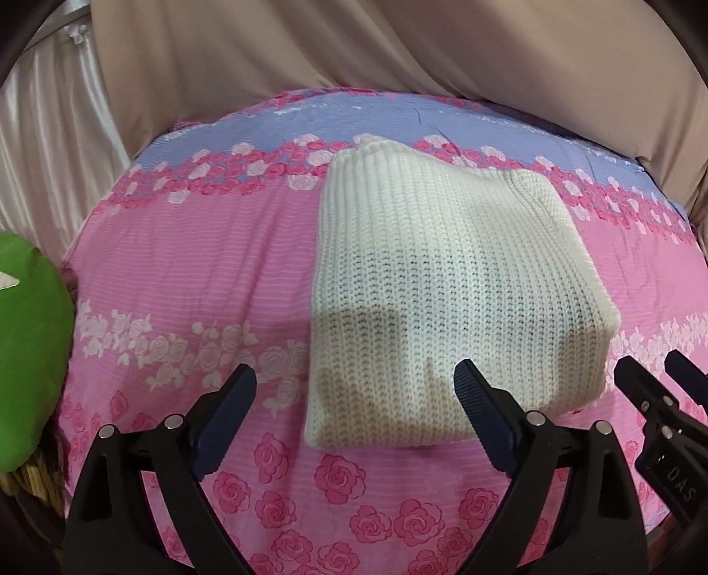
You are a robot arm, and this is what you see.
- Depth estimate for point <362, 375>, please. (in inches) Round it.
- 6 inches
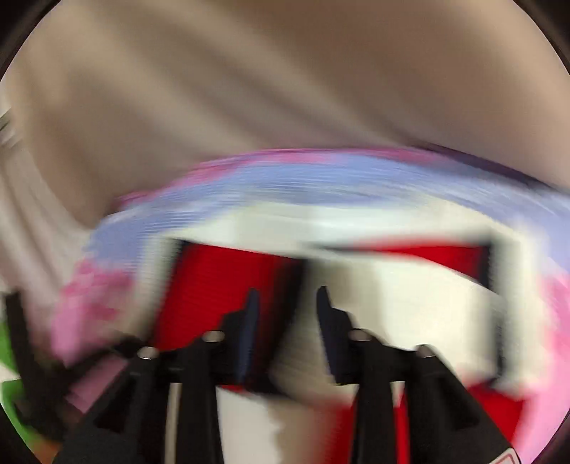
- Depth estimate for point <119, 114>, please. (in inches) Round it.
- 10 inches
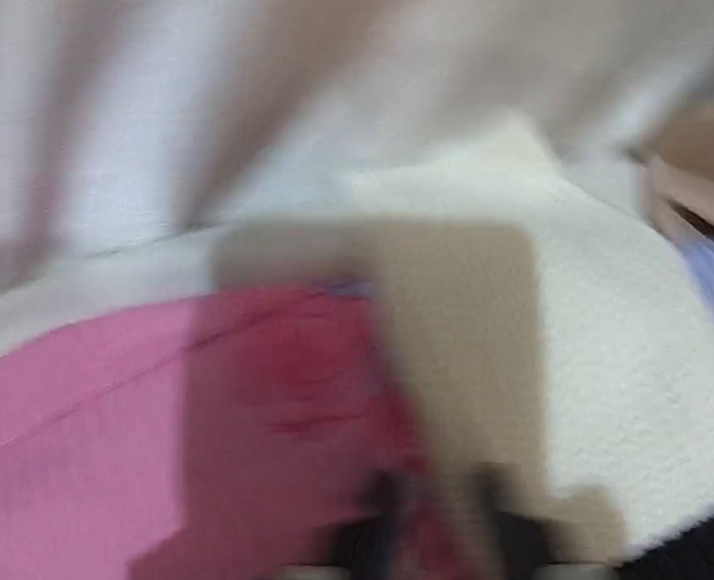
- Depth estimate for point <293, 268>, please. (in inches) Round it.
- 5 inches
